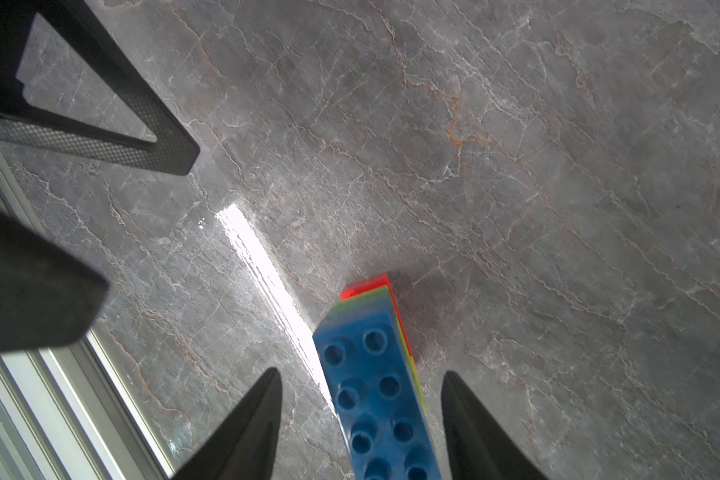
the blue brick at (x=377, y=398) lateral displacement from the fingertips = right: 0.7 cm
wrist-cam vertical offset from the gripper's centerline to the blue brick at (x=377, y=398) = down: 0.8 cm
